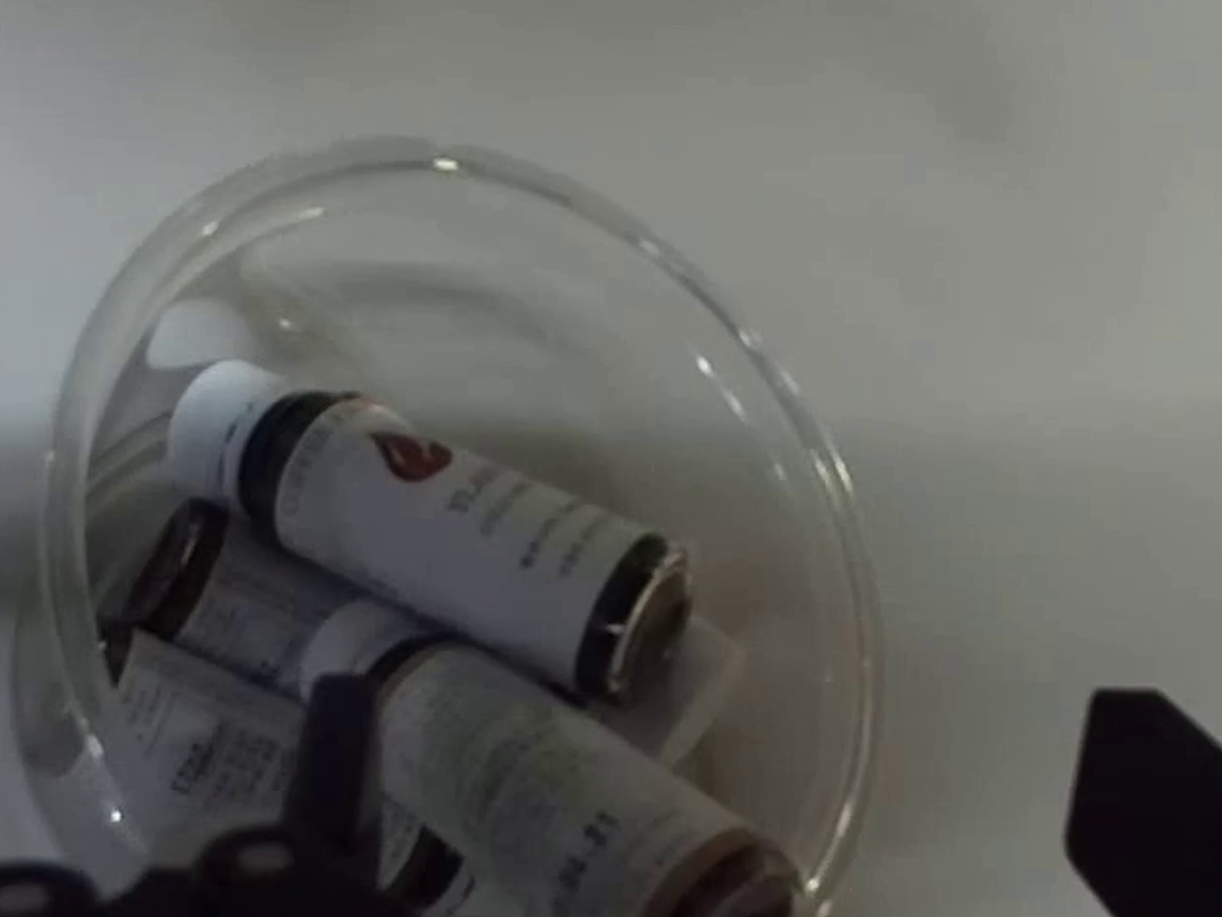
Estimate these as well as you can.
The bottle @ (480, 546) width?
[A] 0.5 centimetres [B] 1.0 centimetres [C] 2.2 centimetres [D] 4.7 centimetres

C

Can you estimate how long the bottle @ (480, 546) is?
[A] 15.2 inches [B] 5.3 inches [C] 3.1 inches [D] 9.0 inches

C

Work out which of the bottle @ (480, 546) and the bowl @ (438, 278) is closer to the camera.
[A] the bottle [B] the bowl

A

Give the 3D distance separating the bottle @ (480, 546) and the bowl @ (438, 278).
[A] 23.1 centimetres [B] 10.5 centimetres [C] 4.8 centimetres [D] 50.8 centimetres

B

